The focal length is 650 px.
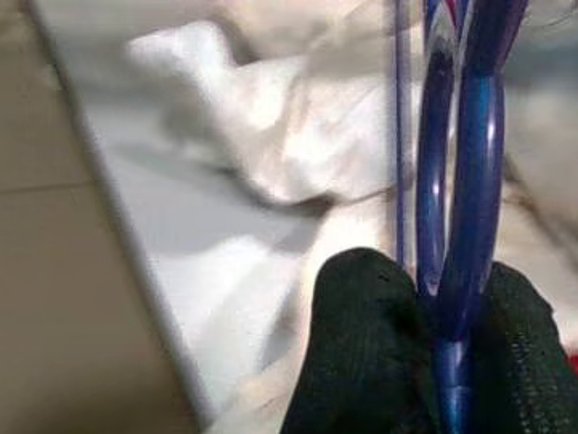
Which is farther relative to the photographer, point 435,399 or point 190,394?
point 190,394

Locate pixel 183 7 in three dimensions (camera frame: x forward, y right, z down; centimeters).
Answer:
(41.4, -6.4, -13.0)

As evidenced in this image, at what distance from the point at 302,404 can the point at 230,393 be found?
0.164 m

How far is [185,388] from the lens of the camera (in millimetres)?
228

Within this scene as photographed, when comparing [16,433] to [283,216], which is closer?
[283,216]

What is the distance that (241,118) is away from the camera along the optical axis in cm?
28.1

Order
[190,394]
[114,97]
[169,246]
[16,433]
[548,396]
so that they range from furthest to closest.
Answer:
[16,433] → [114,97] → [169,246] → [190,394] → [548,396]

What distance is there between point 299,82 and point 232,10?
0.378ft

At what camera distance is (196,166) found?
30.2 cm

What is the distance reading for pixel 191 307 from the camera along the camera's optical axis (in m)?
0.250

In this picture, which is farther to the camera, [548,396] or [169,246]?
[169,246]

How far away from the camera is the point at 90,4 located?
39.1 cm

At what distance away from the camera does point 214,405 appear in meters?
0.216

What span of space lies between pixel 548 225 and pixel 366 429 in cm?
23.9

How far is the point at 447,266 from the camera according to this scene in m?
0.073

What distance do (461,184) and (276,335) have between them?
18.4 centimetres

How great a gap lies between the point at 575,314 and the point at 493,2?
0.675ft

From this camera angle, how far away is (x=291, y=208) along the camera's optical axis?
295 millimetres

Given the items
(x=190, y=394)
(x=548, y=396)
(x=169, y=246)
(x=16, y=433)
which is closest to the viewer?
(x=548, y=396)

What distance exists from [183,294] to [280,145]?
3.00 inches

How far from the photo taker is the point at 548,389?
0.062 meters

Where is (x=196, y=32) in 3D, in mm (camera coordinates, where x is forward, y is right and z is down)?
(284, -39, -79)

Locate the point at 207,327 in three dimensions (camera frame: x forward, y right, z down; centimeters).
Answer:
(24.4, -2.9, 4.1)
